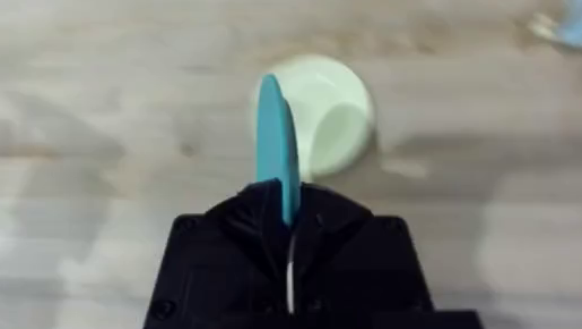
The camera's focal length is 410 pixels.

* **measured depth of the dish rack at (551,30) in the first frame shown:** 0.34 meters
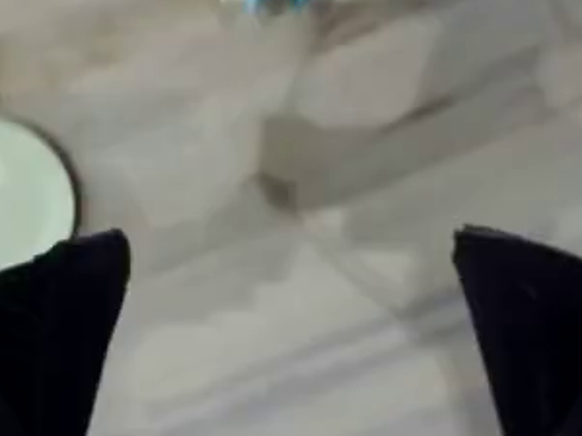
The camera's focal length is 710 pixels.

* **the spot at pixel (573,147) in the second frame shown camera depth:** 0.44 meters
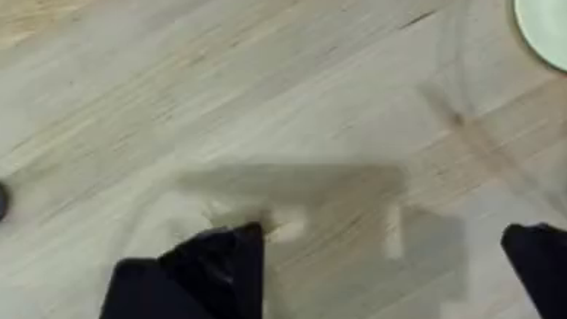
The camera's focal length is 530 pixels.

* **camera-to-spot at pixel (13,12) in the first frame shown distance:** 0.49 meters
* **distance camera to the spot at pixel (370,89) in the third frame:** 0.42 meters
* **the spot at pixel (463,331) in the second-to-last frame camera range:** 0.45 meters
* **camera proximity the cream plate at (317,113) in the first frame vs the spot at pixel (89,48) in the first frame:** the cream plate at (317,113) in the first frame
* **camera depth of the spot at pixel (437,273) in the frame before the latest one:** 0.45 meters
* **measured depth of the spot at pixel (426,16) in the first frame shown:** 0.38 meters
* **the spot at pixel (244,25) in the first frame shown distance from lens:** 0.42 meters
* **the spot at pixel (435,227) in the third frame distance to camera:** 0.41 meters
